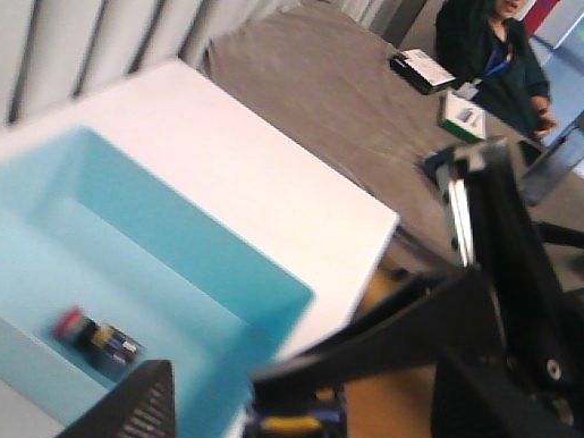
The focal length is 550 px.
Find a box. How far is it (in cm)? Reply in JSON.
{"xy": [66, 226], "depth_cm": 63.6}
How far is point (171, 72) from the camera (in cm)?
94.3
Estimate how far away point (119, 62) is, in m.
0.81
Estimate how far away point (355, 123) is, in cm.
116.0
